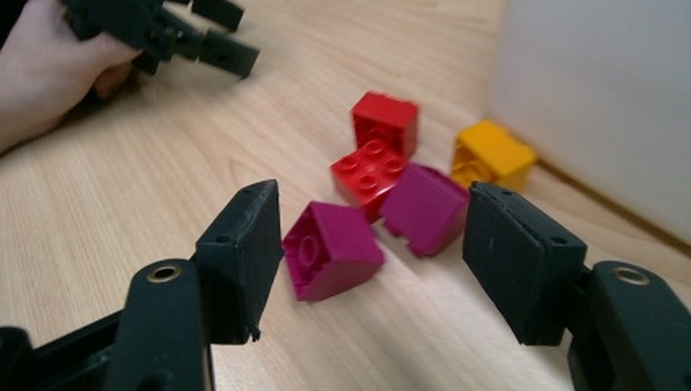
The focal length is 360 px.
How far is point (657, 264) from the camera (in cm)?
14.9
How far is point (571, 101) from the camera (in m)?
0.145
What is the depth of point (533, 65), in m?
0.150
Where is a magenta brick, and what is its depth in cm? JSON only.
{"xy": [334, 256], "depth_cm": 13.7}
